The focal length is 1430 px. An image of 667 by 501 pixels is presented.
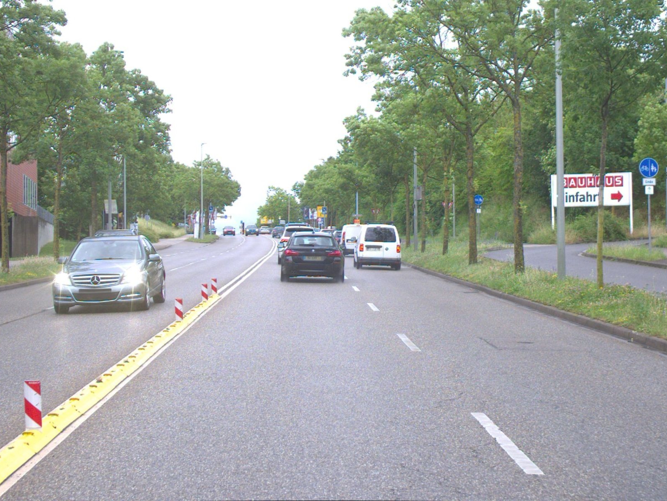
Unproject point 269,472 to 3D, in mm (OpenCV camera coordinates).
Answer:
(-400, 1371, 8887)

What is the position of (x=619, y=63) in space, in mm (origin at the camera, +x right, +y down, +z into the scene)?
(5383, -3493, 26972)

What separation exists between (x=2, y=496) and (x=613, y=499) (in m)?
3.49

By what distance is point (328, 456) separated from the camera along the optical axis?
31.8ft

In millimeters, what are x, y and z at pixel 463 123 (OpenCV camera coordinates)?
(4272, -4121, 46882)

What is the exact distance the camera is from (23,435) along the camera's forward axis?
33.8 ft

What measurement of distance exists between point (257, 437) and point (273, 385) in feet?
11.3

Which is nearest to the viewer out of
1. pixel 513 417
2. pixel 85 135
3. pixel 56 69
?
pixel 513 417

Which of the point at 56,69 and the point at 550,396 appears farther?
the point at 56,69

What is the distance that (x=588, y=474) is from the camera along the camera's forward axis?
30.1 feet

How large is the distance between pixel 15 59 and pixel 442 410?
25.2 metres

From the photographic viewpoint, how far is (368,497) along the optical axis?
27.2ft

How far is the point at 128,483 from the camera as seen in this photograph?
28.4 ft

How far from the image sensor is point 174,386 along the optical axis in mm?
13589

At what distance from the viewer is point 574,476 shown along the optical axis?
357 inches

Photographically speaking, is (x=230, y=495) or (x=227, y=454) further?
(x=227, y=454)

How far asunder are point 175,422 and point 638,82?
17.2 metres

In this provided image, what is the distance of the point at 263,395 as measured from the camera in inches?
512

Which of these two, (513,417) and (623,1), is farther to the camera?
(623,1)

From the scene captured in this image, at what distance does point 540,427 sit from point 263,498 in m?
3.82

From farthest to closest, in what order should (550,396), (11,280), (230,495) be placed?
(11,280) > (550,396) > (230,495)

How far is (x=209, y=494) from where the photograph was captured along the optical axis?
27.2 feet

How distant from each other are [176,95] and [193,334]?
47340 millimetres
